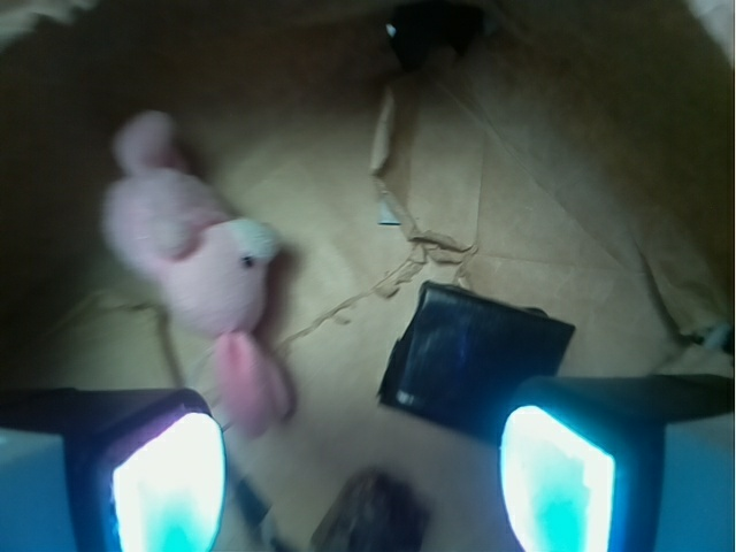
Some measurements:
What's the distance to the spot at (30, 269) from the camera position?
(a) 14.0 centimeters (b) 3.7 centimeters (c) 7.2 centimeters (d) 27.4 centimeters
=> (a) 14.0 centimeters
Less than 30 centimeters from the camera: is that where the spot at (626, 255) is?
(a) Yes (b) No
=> (a) Yes
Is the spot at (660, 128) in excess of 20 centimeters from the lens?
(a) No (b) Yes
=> (a) No
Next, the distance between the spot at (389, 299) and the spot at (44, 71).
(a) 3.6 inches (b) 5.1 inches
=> (b) 5.1 inches
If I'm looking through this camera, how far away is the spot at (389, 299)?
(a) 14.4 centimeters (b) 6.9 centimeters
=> (a) 14.4 centimeters
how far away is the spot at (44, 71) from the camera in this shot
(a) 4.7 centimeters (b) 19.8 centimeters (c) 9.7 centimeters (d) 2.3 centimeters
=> (c) 9.7 centimeters
